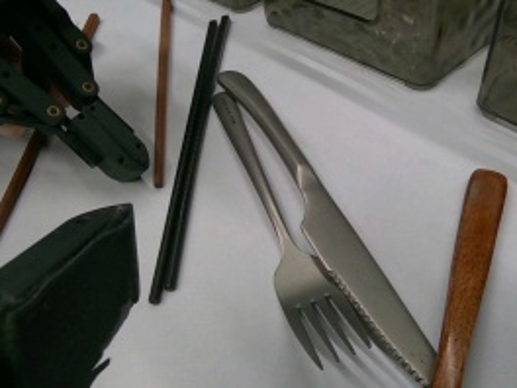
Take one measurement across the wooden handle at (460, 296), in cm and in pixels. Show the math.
Actual span ~ 1.2 cm
Edge pixels: (447, 294), (481, 301)
Apparent span = sqrt((481 - 447)**2 + (301 - 294)**2) = 35 px
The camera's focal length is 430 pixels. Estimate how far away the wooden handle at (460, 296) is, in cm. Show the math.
Distance from the camera = focal length * actual span / apparent span = 430 * 1.2 / 35 = 14.7 cm
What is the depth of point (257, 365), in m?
0.153
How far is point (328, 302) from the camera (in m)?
0.163
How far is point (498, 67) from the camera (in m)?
0.201
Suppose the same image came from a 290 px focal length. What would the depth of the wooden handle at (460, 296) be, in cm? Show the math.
Distance from the camera = focal length * actual span / apparent span = 290 * 1.2 / 35 = 9.9 cm
